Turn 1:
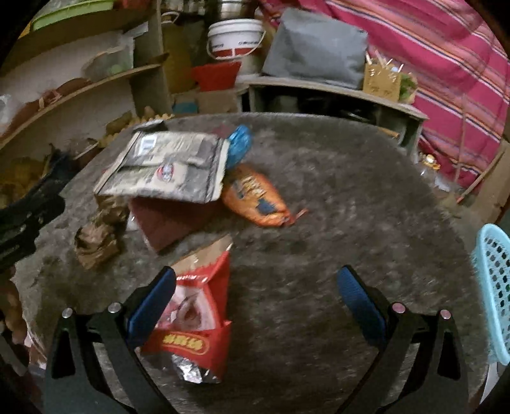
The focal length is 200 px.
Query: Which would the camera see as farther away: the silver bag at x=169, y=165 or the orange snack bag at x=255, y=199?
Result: orange snack bag
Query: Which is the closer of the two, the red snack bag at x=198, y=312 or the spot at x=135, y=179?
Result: red snack bag at x=198, y=312
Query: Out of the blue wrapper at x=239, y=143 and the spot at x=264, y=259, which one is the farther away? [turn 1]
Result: blue wrapper at x=239, y=143
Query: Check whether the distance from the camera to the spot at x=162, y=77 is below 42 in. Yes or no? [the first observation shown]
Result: Yes.
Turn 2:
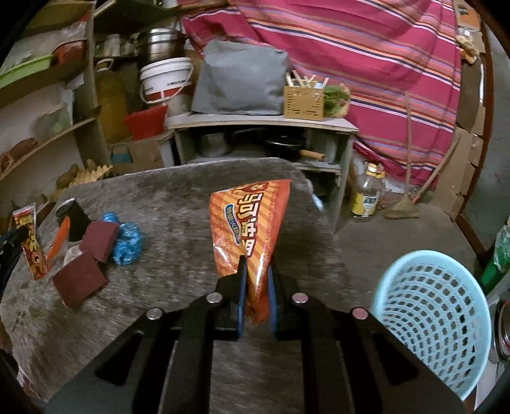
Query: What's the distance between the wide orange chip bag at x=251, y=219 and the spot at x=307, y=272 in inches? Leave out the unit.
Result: 5.1
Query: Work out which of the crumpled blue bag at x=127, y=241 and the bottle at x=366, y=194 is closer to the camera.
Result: crumpled blue bag
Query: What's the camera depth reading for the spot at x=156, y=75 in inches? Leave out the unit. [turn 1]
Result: 24.9
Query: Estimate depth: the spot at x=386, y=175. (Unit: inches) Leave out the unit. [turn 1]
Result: 9.5
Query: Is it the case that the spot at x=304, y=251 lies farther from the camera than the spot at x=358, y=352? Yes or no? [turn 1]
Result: Yes.
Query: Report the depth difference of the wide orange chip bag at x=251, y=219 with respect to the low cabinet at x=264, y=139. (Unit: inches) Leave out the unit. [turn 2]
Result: -27.0
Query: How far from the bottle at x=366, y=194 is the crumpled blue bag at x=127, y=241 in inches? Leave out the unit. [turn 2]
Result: 41.9
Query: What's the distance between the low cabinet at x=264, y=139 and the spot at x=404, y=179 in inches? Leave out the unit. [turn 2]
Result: 40.1
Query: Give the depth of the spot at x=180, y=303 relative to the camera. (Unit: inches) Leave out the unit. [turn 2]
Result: 7.4
